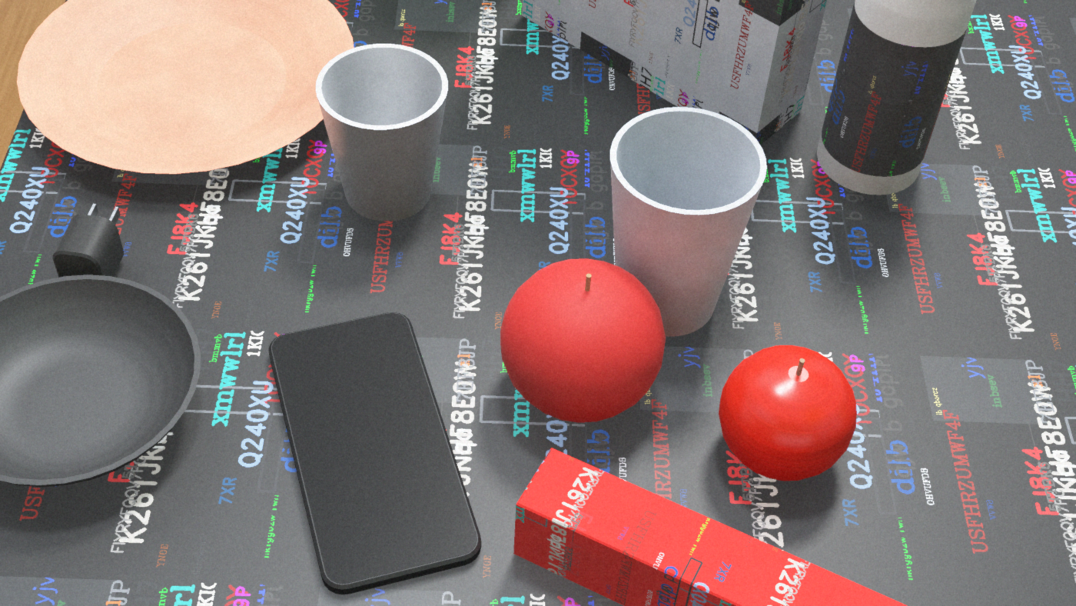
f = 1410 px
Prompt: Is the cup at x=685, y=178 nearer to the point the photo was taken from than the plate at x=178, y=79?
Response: Yes

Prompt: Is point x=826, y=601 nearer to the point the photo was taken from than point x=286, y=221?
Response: Yes

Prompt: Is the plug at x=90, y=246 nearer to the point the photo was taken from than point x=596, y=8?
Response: Yes

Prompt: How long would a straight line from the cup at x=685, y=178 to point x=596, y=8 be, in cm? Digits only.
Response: 18.4

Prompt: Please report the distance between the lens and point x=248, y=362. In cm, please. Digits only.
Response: 73.9

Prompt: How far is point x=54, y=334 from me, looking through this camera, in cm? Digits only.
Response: 73.5

